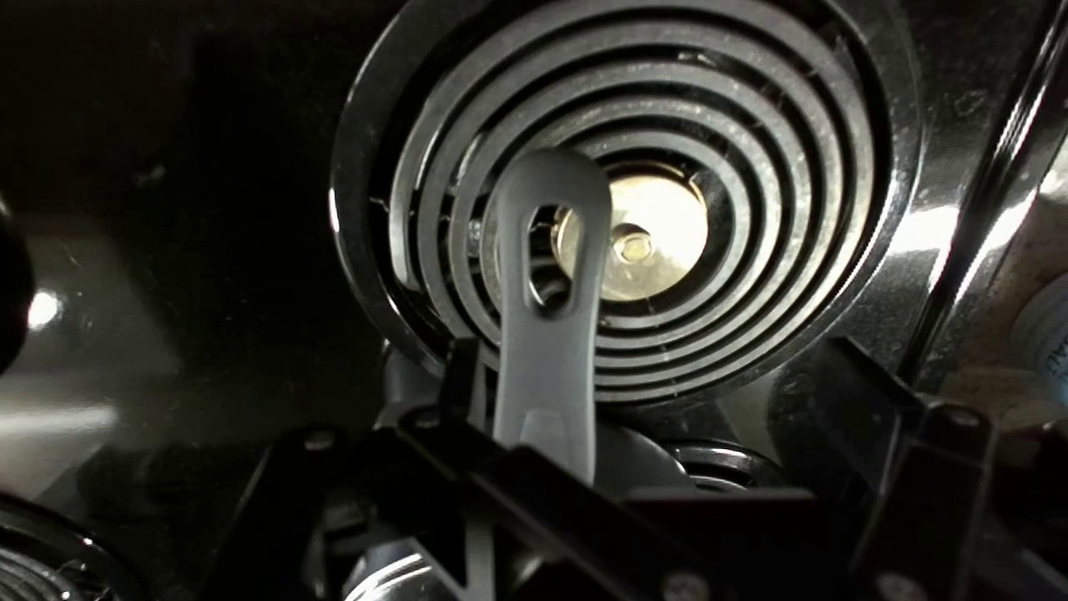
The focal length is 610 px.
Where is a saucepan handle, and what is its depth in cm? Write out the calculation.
Pixel: (547, 359)
Edge pixels: (501, 314), (598, 317)
Span in the image = sqrt((598 - 501)^2 + (317 - 314)^2) = 97 px
Real span ≈ 2.7 cm
Distance from the camera = focal length * real span / span in the image = 610 * 2.7 / 97 = 17.0 cm
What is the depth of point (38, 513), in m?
0.342
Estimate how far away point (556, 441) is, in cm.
20.3
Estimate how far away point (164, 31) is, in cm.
19.6
